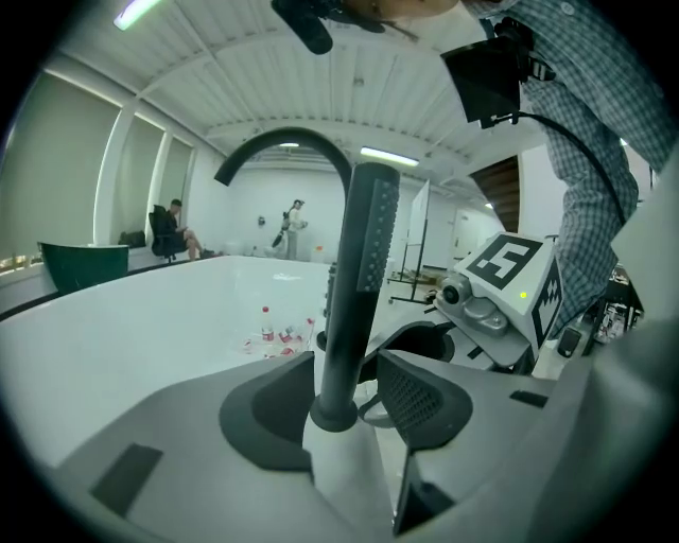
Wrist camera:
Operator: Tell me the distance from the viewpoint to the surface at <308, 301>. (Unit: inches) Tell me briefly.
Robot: Along the camera's viewing axis, the surface at <308, 301> is 37.1in out.
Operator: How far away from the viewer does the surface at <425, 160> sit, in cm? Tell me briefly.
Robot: The surface at <425, 160> appears at a camera distance of 287.7cm.
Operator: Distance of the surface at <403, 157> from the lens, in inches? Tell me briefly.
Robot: From the lens, the surface at <403, 157> is about 106.4in away.
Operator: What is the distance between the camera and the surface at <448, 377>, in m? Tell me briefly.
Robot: The surface at <448, 377> is at a depth of 0.102m.
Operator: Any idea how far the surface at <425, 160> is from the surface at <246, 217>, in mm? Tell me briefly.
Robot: The surface at <246, 217> lies at a distance from the surface at <425, 160> of about 4714mm.
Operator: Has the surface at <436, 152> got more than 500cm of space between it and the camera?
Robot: No.
